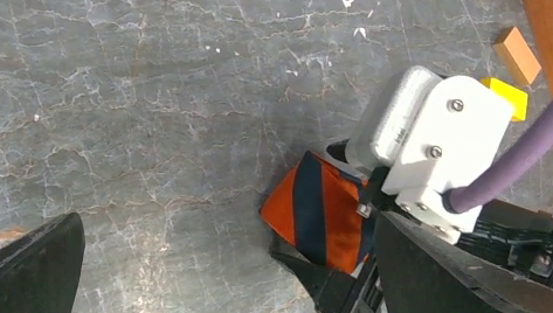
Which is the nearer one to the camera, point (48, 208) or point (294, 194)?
point (48, 208)

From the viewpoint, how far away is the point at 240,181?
332mm

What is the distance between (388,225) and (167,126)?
0.20 meters

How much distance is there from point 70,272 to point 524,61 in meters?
0.45

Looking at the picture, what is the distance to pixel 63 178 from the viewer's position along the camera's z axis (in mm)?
275

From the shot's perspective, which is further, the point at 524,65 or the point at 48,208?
the point at 524,65

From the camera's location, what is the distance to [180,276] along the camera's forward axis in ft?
1.01

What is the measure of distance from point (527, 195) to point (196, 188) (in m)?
0.33

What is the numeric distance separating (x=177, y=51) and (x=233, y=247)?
0.426 feet

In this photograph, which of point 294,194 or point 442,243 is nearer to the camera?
point 442,243

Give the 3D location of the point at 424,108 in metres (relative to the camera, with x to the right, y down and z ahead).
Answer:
(0.052, -0.017, 0.185)

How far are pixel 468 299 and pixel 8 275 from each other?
87 millimetres

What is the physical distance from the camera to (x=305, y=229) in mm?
302

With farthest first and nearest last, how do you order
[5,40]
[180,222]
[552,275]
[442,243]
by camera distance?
[180,222] > [5,40] > [552,275] > [442,243]

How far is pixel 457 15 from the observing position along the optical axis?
1.472 feet

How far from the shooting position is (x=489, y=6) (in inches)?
18.55

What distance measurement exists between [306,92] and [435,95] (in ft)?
0.60

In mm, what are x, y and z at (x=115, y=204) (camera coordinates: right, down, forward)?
(-95, 28, 289)

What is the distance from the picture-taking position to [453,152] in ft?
0.61

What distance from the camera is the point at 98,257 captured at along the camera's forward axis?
28.2cm

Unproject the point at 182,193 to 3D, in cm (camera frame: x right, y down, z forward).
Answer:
(-5.9, 2.3, 31.1)

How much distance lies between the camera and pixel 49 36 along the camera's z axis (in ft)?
0.90

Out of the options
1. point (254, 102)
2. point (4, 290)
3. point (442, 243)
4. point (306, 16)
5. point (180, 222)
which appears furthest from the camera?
point (306, 16)
